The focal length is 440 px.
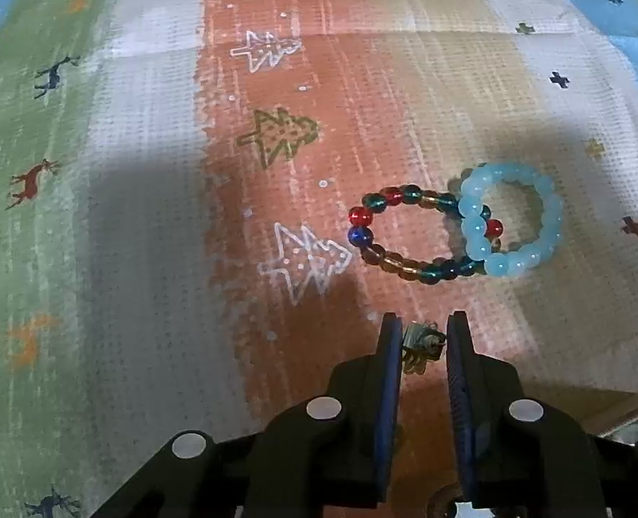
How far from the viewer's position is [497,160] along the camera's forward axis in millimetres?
221

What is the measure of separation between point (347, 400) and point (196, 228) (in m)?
0.13

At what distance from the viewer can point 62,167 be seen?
0.672ft

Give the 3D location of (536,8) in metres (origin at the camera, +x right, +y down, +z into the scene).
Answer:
(0.169, -0.207, 0.280)

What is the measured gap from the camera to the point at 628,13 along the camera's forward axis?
29.6 centimetres

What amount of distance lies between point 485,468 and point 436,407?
0.11m

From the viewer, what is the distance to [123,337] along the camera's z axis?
0.17 metres

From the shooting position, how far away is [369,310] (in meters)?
0.19

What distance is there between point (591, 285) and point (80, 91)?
12.35 inches

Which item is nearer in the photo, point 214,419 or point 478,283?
point 214,419

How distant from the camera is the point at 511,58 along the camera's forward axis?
25.4cm

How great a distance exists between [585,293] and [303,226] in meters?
0.15

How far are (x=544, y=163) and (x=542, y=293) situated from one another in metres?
0.08

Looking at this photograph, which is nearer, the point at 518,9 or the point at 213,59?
the point at 213,59

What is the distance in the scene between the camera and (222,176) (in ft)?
0.68

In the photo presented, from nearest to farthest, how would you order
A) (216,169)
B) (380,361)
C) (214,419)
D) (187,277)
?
(380,361) → (214,419) → (187,277) → (216,169)

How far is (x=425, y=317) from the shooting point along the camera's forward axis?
0.19 m

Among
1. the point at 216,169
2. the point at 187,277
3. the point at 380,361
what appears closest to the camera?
the point at 380,361

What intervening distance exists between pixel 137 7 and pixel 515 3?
0.29 metres

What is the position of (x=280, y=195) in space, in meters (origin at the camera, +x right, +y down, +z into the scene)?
(-0.019, -0.029, 0.206)

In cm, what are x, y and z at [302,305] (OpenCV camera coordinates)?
(-0.7, 2.0, 18.6)

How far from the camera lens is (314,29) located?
25.2 centimetres

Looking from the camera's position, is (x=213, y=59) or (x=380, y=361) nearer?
(x=380, y=361)
